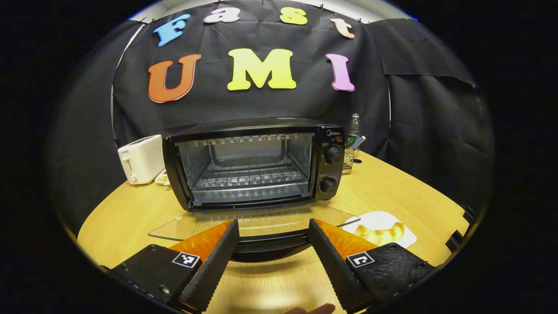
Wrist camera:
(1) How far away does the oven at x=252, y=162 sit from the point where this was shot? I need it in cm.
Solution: 42.4 centimetres.
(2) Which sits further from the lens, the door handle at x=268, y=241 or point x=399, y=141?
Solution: Point x=399, y=141.
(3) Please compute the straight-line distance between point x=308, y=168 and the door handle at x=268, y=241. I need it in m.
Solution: 0.175 metres.
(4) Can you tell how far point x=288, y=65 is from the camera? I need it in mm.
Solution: 607 millimetres.
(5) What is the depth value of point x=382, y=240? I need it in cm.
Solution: 16.2 centimetres.
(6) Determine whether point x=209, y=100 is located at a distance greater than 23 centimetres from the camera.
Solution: Yes.
